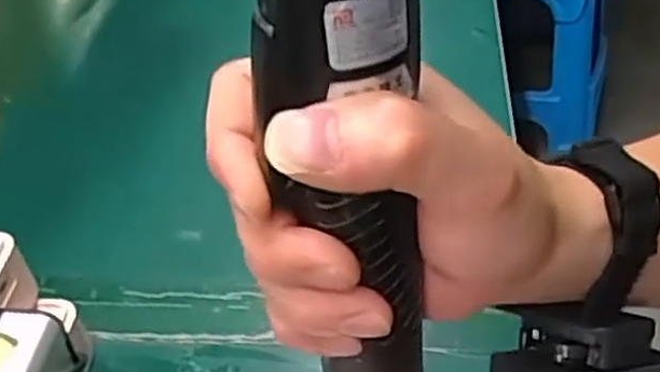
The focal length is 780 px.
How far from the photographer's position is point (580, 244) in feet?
0.821

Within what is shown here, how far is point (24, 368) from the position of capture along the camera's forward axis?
0.297 m

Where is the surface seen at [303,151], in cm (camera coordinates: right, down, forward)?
(-0.6, -0.8, 17.8)

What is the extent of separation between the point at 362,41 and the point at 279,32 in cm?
2.0

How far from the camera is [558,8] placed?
156.3 centimetres

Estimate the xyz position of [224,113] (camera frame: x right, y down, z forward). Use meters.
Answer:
(-0.029, -0.020, 0.217)

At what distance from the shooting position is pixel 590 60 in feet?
5.635

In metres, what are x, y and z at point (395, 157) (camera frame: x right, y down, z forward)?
(0.015, -0.006, 0.179)

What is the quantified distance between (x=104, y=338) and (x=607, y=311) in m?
0.334

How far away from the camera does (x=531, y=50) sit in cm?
174.9

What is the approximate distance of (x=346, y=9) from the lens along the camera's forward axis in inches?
6.90

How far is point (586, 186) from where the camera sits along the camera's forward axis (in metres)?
0.258

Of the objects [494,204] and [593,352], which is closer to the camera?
[494,204]

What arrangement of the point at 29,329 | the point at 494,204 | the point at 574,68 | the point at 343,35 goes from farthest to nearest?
1. the point at 574,68
2. the point at 29,329
3. the point at 494,204
4. the point at 343,35

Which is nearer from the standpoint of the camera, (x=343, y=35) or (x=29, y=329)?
(x=343, y=35)

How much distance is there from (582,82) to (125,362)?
4.766ft

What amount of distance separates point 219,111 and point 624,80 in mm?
2110

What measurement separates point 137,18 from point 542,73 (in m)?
1.111

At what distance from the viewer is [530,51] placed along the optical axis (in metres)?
1.751

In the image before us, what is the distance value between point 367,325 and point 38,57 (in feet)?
2.676

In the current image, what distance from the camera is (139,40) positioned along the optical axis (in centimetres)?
92.8

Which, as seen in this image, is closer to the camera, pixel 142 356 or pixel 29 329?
pixel 29 329

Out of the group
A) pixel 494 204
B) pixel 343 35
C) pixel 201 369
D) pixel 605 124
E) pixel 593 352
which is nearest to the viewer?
pixel 343 35
